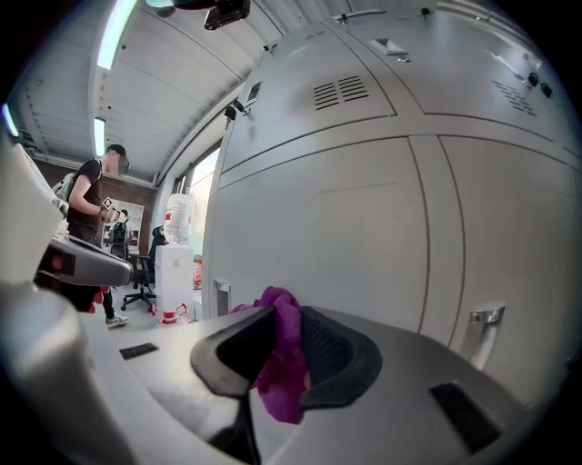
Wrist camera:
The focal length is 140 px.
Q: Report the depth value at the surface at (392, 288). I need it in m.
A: 0.080
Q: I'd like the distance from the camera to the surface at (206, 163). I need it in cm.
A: 201.1
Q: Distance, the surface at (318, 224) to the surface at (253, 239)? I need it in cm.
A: 7.6
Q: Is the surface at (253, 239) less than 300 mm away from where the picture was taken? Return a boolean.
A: true
